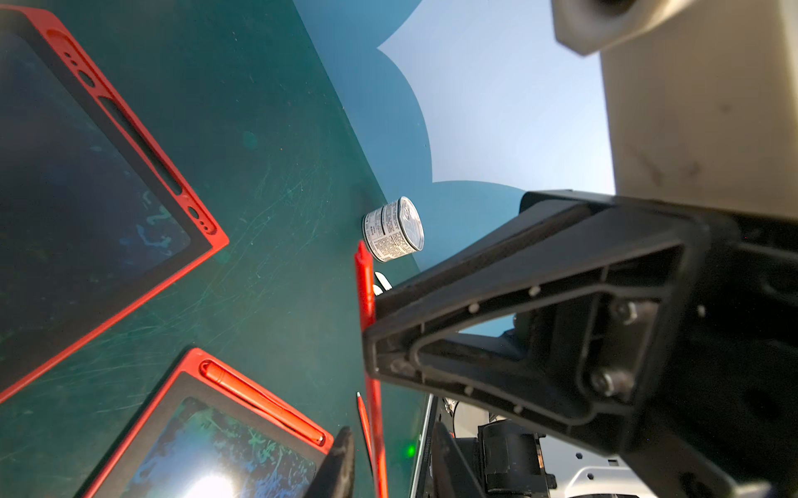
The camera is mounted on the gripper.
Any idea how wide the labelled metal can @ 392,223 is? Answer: approximately 8.4 centimetres
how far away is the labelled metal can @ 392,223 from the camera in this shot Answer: approximately 35.8 centimetres
